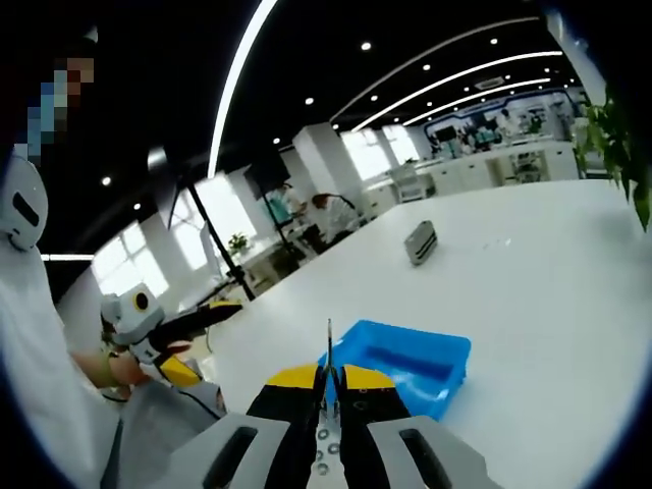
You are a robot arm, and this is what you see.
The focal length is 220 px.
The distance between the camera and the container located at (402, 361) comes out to 0.25 meters.
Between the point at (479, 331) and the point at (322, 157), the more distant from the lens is the point at (322, 157).
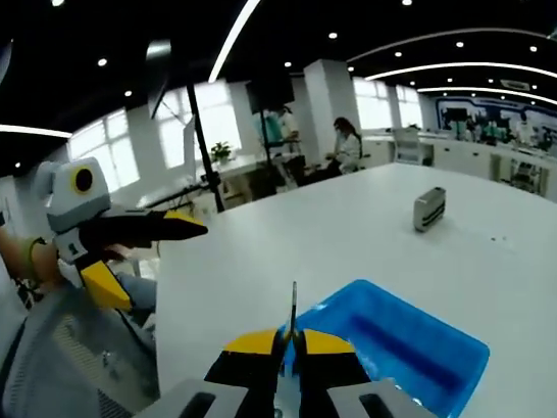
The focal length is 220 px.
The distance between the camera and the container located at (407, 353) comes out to 0.15 meters.
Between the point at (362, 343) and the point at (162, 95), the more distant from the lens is the point at (162, 95).
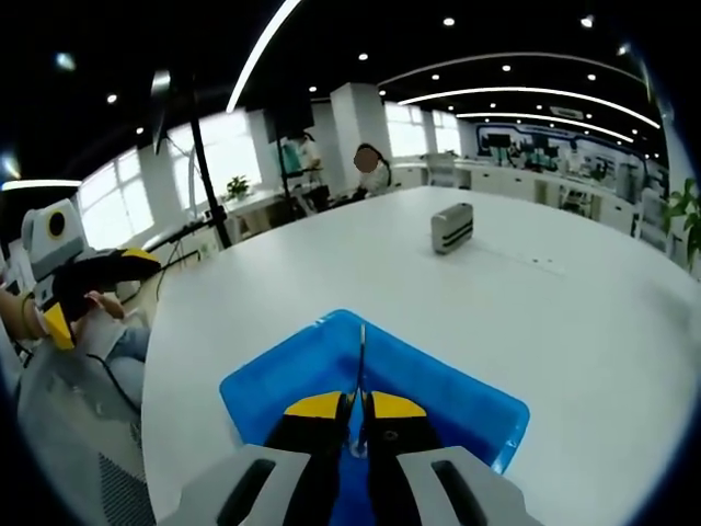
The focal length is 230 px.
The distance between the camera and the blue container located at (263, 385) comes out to 0.16 meters.
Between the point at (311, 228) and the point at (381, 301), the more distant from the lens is the point at (311, 228).
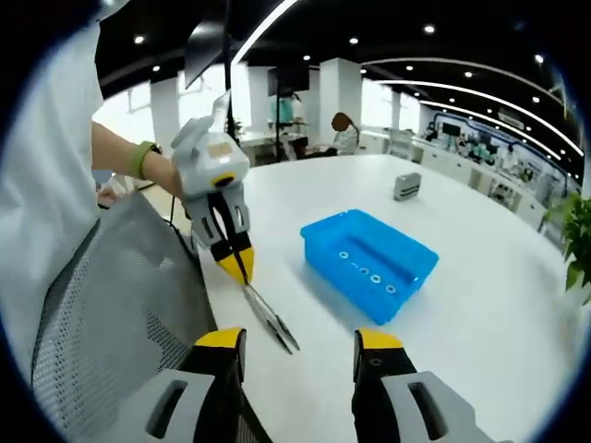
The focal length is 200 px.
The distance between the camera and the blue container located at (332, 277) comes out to 0.25 meters.
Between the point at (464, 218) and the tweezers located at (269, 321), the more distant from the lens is the point at (464, 218).
